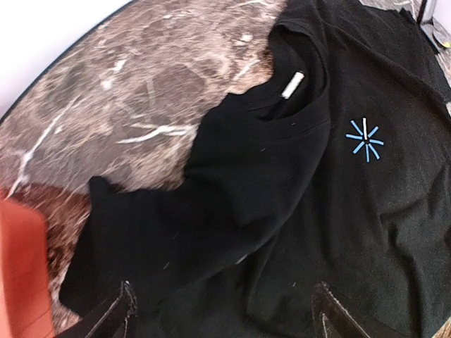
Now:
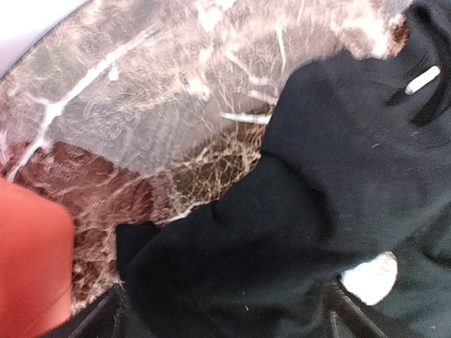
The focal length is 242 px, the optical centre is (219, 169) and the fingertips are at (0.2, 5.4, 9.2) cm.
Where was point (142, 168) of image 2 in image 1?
[79, 182]
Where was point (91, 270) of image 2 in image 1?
[58, 253]
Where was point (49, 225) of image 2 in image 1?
[32, 224]
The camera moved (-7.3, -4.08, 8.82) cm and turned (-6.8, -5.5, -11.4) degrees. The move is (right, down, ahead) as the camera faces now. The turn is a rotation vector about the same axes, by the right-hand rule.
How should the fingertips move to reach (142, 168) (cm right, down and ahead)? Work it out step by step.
In image 1: (79, 182)
Lens distortion: too large to triangulate
Estimated depth ~ 14.7 cm
Right of the camera = (x - centre x) * depth / focal length = (142 - 219) * 14.7 / 242 = -4.7 cm
Down from the camera = (y - centre y) * depth / focal length = (168 - 169) * 14.7 / 242 = -0.1 cm
Offset = (right, down, depth) - fingertips = (-4.7, -0.1, 14.7) - (0.2, 5.4, 9.2) = (-4.9, -5.5, 5.5) cm
If I closed now, would that point be between the fingertips? no
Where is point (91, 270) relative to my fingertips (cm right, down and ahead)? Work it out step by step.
In image 1: (58, 253)
Lens distortion: large, but it mostly cancels out here
Without the rotation = (58, 253) rotated by (6.8, 5.5, 11.4) degrees = (84, 190)
Parallax in y = 190 - 270 = -80 px
Pixels from centre = 190 - 169 = 21 px
Depth = (focal length * move down - pixels from centre * move ahead) / parallax = (242 * (-4.08) - 21 * 8.82) / (-80) = (-987.36 - 185.22) / (-80) = -1172.58 / (-80) = 14.7 cm
Right of the camera ~ -9.2 cm
Down from the camera ~ 7.2 cm
Offset = (right, down, depth) - fingertips = (-9.2, 7.2, 14.7) - (0.2, 5.4, 9.2) = (-9.4, 1.8, 5.5) cm
If I closed now, would that point be between the fingertips? no
